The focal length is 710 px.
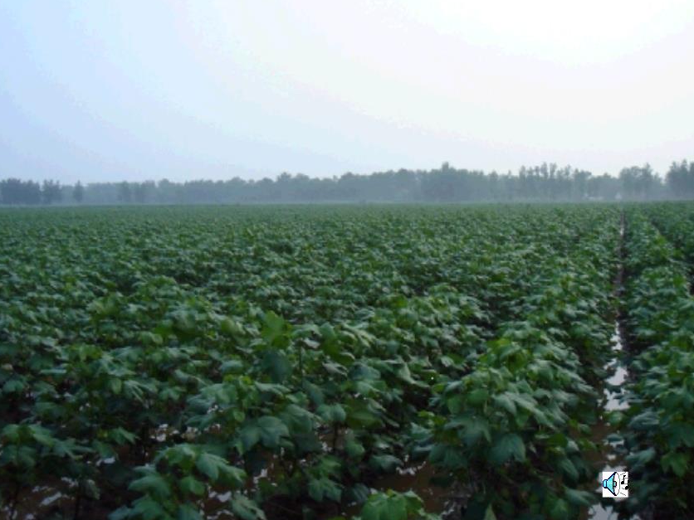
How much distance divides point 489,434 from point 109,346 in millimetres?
4586

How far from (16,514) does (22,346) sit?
1.51 metres

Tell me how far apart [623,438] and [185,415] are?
114 inches

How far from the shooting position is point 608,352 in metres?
7.58

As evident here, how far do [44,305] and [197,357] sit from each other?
3.19 m

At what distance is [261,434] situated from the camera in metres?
3.70

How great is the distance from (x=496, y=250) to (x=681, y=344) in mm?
9913

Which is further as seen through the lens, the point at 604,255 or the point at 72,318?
the point at 604,255

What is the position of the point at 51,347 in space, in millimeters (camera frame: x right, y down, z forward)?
(-2579, 767, 6183)

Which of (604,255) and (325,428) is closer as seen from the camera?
(325,428)

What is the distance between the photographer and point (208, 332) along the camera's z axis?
18.4ft

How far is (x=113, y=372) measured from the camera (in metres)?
4.42

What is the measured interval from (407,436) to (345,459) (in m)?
0.49

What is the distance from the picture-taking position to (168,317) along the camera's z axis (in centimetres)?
591

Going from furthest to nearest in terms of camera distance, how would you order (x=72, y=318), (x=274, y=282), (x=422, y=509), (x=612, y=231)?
(x=612, y=231) → (x=274, y=282) → (x=72, y=318) → (x=422, y=509)

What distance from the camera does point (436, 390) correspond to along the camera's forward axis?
14.1 ft

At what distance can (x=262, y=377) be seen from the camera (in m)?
4.34

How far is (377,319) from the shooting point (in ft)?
19.5

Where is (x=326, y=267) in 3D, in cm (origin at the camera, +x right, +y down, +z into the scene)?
(-38, 14, 1319)

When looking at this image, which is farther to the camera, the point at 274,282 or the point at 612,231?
the point at 612,231

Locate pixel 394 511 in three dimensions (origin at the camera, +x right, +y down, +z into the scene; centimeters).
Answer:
(19, 103, 292)

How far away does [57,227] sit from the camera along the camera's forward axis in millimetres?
32045

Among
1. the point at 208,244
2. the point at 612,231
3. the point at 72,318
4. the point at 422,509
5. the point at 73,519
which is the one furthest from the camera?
the point at 612,231
